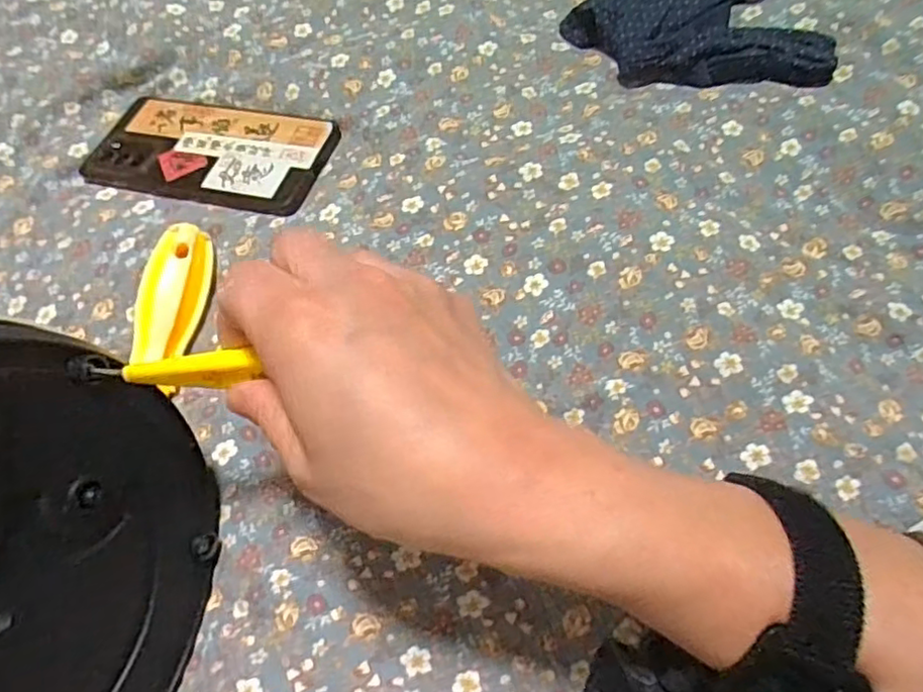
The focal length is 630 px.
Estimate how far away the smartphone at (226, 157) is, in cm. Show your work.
Opposite edges: (100, 140), (321, 172)
Physical size across the line of sight ~ 14.6 cm
Apparent size = sqrt((321 - 100)**2 + (172 - 140)**2) = 223 px
Distance = focal length * physical size / apparent size = 630 * 14.6 / 223 = 41.2 cm
